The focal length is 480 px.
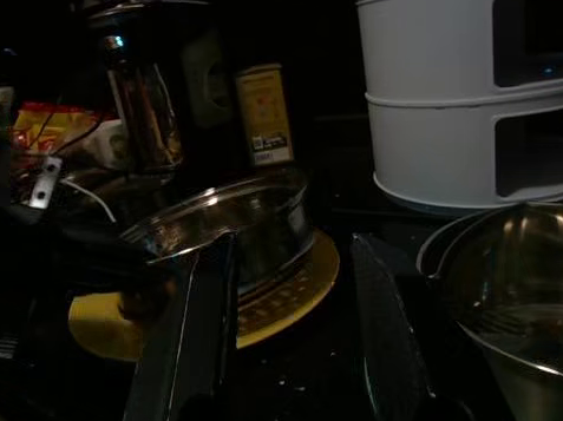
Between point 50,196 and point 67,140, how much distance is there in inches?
21.36

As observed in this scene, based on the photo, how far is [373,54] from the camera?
0.471 meters

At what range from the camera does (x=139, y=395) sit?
67 mm

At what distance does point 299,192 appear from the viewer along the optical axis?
0.335 m

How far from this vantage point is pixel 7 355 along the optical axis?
0.340m

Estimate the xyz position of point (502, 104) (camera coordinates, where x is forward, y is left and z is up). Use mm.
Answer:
(399, -182, 88)

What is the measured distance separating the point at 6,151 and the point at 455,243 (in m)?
0.244

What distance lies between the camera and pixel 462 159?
1.406 feet

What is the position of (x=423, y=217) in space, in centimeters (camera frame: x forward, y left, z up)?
(47.3, -13.7, -0.6)

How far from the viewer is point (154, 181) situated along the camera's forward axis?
2.023 ft

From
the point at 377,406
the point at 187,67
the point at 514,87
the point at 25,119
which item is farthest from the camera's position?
the point at 25,119

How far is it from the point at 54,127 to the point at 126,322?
58.5cm

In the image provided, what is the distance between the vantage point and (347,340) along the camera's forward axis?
0.995ft

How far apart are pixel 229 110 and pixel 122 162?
0.275 meters

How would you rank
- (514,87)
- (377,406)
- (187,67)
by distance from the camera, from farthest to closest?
(187,67), (514,87), (377,406)

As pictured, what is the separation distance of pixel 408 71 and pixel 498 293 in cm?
23.5

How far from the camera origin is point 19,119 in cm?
81.1

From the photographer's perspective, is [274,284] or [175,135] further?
[175,135]

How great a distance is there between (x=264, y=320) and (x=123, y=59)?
15.23 inches

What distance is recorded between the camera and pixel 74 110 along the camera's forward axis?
80.4 centimetres

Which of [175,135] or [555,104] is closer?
[555,104]

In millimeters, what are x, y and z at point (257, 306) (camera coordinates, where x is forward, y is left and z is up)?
(325, 16, -64)

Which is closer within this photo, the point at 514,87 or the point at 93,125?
the point at 514,87
